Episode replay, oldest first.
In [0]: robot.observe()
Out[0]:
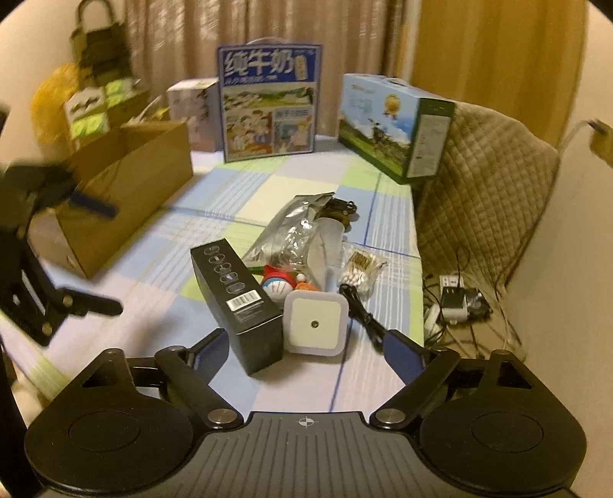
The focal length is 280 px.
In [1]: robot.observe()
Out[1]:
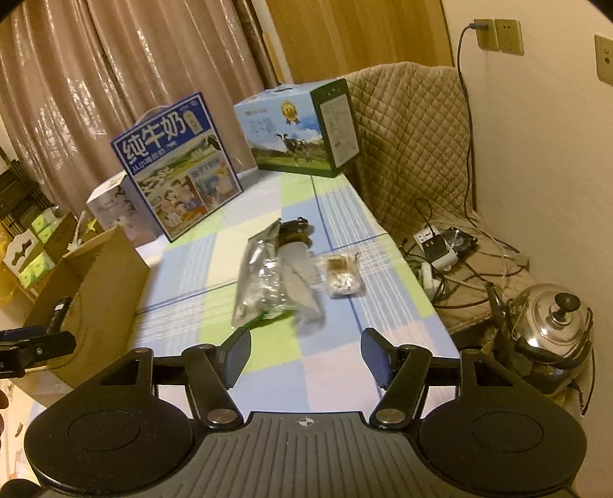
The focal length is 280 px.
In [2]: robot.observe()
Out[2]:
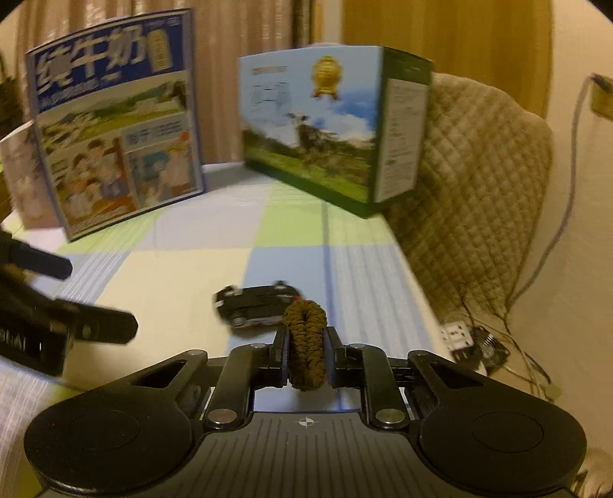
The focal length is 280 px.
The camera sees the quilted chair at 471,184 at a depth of 19 inches.
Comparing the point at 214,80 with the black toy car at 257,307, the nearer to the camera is the black toy car at 257,307.
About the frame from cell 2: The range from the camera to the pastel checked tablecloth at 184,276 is 10 inches.
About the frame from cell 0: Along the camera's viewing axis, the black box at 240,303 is 10 inches out.
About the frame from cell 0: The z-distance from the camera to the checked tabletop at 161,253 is 16 inches.
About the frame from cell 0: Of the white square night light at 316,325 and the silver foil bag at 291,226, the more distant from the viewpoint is the silver foil bag.
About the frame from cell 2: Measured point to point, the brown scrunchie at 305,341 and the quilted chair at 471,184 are 21 inches apart.
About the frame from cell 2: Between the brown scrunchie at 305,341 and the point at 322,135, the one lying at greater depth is the point at 322,135.
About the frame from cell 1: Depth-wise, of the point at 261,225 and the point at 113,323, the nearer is the point at 113,323.
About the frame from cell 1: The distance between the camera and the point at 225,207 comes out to 26 inches.
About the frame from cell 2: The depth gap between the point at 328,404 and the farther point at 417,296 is 3 inches.
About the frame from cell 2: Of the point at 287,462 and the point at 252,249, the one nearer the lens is the point at 287,462.
